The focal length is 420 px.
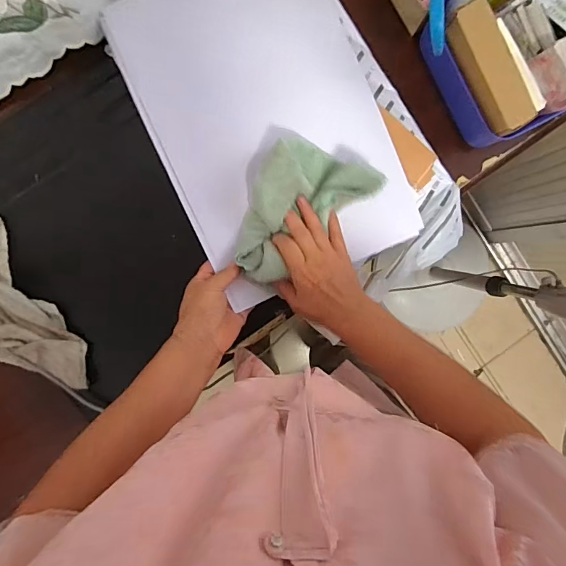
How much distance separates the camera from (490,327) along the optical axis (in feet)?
4.317

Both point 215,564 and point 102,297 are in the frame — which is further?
point 102,297

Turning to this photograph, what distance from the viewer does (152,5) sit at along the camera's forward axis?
517 millimetres

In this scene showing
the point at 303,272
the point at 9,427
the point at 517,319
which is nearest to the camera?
the point at 303,272

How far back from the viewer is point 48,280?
573 millimetres

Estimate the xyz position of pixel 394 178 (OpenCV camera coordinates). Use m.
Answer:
(0.144, -0.131, 0.530)

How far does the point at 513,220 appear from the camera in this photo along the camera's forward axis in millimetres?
1139

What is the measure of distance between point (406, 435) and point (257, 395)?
11.3cm

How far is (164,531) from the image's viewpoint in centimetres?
22.5

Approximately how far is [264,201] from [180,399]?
0.232 metres

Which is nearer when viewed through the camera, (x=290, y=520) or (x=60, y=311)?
(x=290, y=520)

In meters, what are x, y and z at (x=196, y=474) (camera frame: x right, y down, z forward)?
(-0.051, 0.116, 0.258)

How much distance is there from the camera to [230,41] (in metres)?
0.534

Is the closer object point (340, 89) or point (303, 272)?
point (303, 272)

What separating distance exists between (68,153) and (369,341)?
0.436m

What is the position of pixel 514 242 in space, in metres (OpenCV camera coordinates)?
(0.723, -0.123, 1.253)

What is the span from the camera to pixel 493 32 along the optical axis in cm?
44.1

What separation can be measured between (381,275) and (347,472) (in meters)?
0.353

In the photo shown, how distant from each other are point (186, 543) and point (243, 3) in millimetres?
568

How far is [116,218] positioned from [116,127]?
111 millimetres

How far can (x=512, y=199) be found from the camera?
1054 millimetres

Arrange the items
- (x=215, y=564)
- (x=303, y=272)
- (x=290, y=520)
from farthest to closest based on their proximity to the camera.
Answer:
(x=303, y=272)
(x=290, y=520)
(x=215, y=564)

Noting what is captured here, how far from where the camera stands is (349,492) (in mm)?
240
